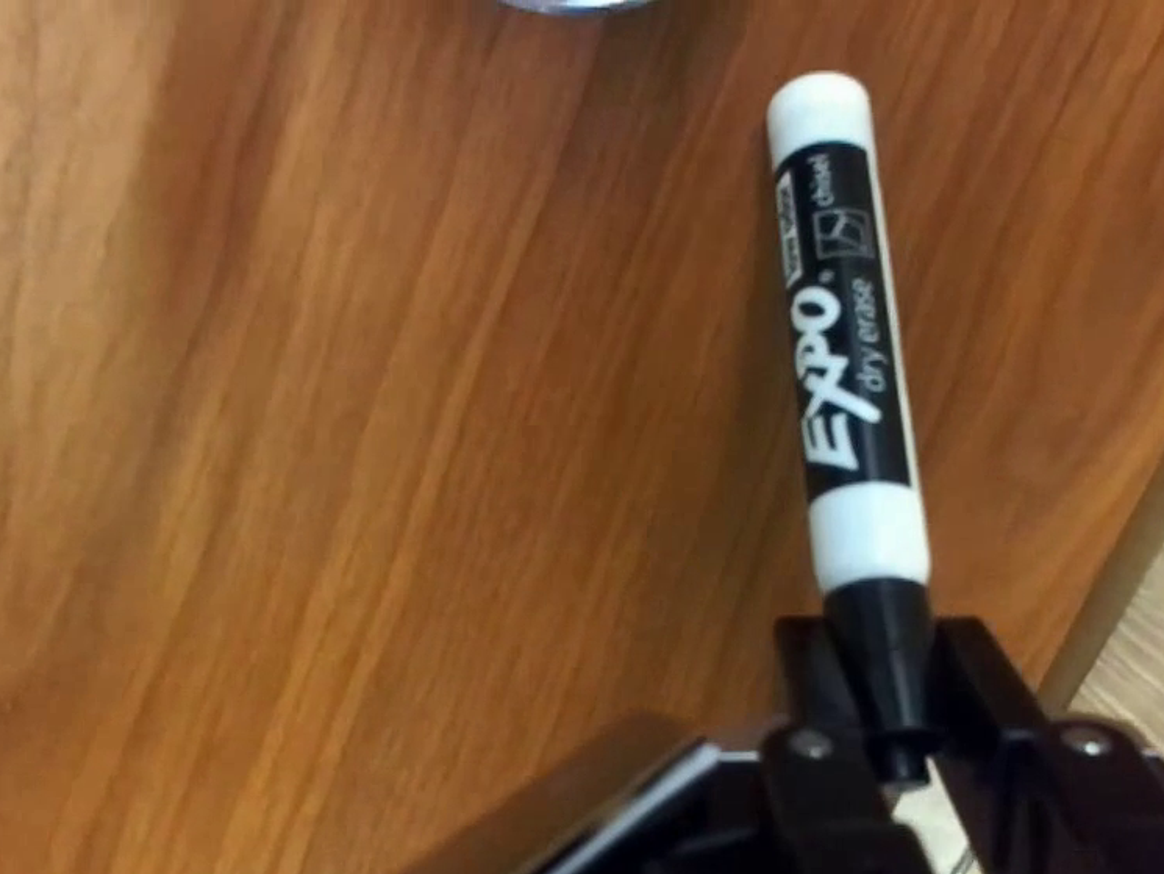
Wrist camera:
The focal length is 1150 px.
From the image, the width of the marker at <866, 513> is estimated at 1.6 cm.
